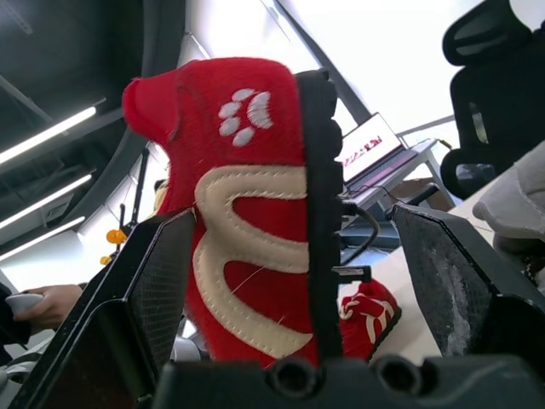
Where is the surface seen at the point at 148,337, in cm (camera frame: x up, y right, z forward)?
(-2.7, -2.5, 6.6)

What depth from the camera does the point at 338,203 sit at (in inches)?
4.34

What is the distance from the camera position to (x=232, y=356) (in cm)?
12.1

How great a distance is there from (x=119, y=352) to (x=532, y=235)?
0.173 m

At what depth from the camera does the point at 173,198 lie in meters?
0.118

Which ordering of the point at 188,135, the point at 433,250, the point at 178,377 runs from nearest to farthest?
the point at 178,377, the point at 433,250, the point at 188,135

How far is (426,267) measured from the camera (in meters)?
0.086

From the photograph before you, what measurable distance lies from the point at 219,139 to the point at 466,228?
0.249ft

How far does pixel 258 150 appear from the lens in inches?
4.33

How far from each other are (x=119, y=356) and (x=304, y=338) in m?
0.072

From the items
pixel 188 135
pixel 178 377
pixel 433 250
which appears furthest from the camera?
pixel 188 135

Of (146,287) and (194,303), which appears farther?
(194,303)

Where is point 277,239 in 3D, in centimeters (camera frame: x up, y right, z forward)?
(-1.2, 0.2, 11.3)

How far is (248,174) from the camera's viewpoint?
111 mm

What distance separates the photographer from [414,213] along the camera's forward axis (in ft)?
0.307

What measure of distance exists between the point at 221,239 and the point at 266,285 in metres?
0.023

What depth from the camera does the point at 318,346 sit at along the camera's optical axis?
117 millimetres

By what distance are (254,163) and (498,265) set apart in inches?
2.88

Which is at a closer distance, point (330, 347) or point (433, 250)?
point (433, 250)

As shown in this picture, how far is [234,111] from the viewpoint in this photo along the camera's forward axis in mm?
109

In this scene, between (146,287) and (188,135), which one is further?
(188,135)

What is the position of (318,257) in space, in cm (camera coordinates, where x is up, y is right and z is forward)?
(-1.8, 1.6, 11.4)
